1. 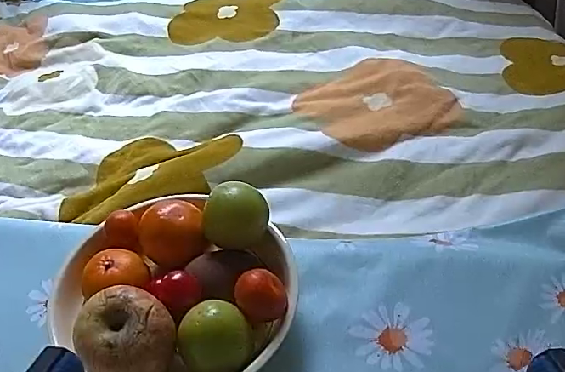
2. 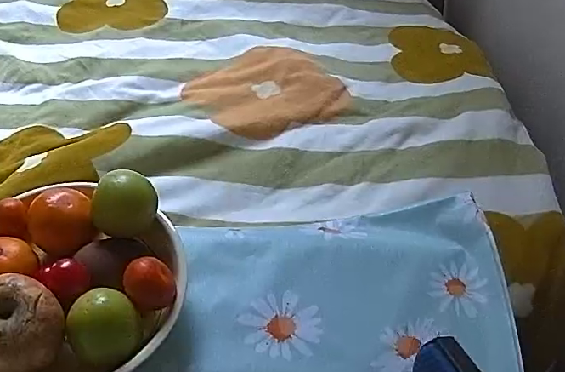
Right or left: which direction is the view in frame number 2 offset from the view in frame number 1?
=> Right.
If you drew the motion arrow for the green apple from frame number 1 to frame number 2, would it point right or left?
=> Left.
